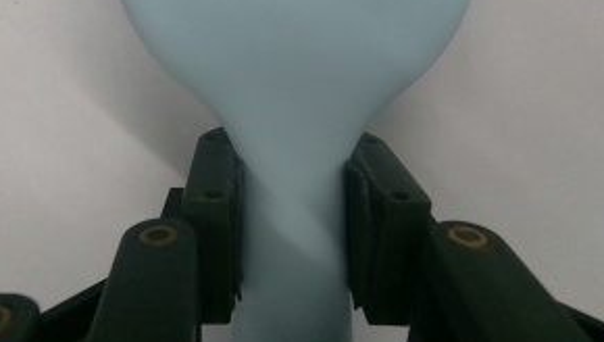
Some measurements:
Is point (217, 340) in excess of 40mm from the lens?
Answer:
Yep.
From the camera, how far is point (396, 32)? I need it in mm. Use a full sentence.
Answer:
The camera is separated from point (396, 32) by 84mm.
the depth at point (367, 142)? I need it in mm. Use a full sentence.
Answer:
From where the picture was taken, point (367, 142) is about 102mm away.
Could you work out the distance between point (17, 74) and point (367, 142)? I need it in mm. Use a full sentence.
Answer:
The straight-line distance between point (17, 74) and point (367, 142) is 91mm.
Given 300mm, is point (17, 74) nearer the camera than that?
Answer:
Yep.
